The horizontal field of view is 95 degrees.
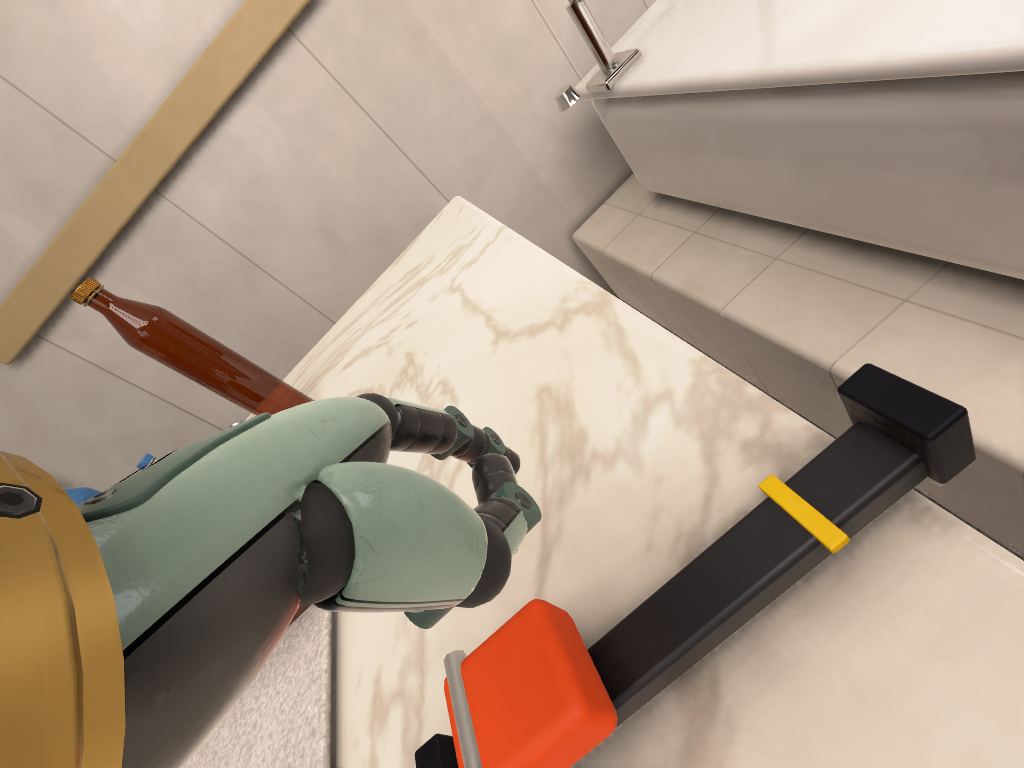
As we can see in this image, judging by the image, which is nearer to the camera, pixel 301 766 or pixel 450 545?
pixel 450 545

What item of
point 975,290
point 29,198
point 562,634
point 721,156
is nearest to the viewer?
point 562,634

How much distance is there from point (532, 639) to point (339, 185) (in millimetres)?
1623

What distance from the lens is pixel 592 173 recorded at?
1.75 m

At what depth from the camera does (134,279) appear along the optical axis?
146.2 centimetres

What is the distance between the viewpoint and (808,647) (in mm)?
176

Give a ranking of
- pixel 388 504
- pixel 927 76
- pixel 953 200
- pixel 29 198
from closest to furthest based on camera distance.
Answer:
pixel 388 504 → pixel 927 76 → pixel 953 200 → pixel 29 198

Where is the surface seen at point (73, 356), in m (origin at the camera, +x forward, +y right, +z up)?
(1.509, -1.410, 0.088)

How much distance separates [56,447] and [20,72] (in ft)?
3.77

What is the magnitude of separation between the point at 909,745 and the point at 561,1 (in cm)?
185.5

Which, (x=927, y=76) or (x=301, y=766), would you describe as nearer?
(x=301, y=766)

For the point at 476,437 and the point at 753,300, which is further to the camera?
the point at 753,300

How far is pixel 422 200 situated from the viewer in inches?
63.46

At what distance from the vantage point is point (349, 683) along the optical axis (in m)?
0.33

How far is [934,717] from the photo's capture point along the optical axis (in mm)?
147

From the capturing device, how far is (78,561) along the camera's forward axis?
0.04 m

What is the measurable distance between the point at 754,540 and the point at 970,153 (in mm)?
747

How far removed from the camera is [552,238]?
1823 mm

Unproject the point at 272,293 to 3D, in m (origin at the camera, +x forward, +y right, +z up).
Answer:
(1.604, -0.819, 0.309)

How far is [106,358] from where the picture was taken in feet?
5.06

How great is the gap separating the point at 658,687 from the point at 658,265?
1312mm

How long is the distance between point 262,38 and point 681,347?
4.982 feet

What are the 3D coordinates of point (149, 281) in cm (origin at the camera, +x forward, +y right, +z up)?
(147.6, -114.0, 32.2)
